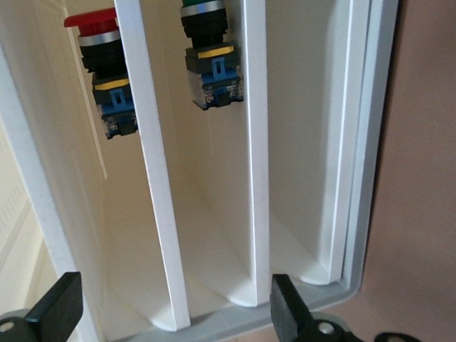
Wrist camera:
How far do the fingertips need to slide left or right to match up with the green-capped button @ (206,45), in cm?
1.6 cm right.
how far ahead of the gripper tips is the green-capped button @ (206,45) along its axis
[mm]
Approx. 52 mm.
